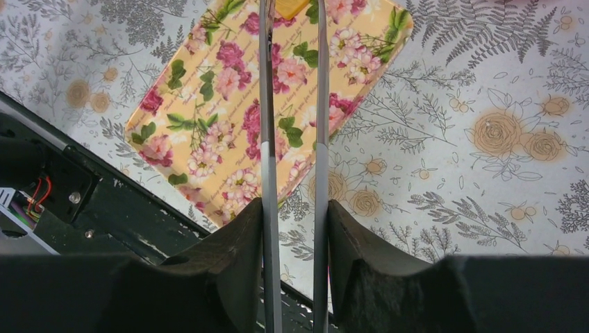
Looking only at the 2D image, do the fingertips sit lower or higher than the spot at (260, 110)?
Lower.
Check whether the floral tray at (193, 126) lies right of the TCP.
Nope.
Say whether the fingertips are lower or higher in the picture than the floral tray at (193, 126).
Lower.
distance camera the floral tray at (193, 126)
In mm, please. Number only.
352
